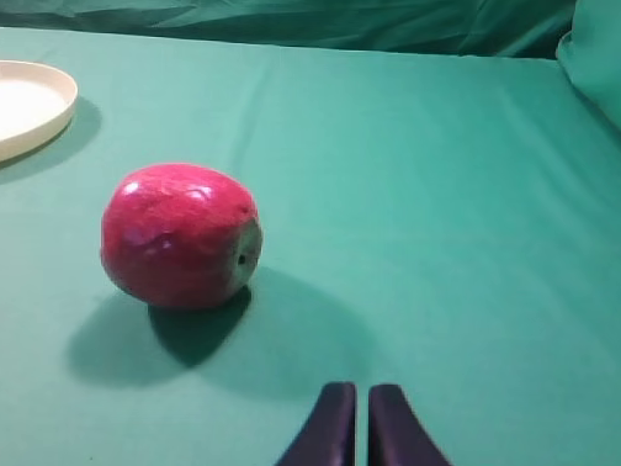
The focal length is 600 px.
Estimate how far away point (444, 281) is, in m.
0.367
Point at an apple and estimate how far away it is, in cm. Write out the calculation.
Position in the image: (181, 234)
Edge pixels: (103, 231), (262, 240)
Size in pixels = sqrt((262 - 103)^2 + (240 - 231)^2) = 159 px
Actual size: about 7.8 cm
Distance = focal length * actual size / size in pixels = 600 * 7.8 / 159 = 29.4 cm
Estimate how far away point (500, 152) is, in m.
0.501
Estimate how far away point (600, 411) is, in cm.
29.5
